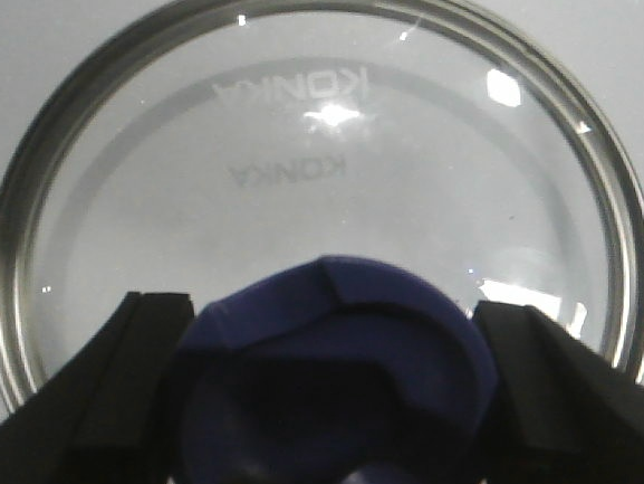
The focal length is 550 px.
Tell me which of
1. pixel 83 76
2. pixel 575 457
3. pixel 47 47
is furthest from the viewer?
pixel 47 47

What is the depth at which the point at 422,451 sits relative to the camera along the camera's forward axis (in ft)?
0.277

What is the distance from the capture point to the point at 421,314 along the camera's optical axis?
0.081 meters

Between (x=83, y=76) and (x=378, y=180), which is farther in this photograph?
(x=378, y=180)

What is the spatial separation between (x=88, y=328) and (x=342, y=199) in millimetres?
82

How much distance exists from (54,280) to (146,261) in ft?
0.084

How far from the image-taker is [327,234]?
6.50 inches

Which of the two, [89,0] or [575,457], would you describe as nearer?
[575,457]

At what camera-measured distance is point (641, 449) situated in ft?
0.242

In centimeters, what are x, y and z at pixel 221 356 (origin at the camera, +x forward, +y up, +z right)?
(8.0, -1.6, -1.4)

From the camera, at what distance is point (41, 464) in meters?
0.073

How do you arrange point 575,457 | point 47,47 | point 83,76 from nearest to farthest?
1. point 575,457
2. point 83,76
3. point 47,47

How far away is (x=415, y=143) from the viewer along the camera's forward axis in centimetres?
15.6

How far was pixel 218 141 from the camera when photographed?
0.504 ft

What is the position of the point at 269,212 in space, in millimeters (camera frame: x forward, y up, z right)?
(161, 9, -15)

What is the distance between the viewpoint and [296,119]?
0.500ft

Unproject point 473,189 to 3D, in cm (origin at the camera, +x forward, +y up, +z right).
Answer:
(15.9, 1.5, 4.4)

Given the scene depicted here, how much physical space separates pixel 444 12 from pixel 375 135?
3.7cm

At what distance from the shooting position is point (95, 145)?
6.00 inches

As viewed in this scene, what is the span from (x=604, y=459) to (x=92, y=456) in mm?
71

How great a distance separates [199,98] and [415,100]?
6.1 cm

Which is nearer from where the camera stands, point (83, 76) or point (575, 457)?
point (575, 457)

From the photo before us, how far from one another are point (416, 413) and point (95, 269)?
4.69 inches
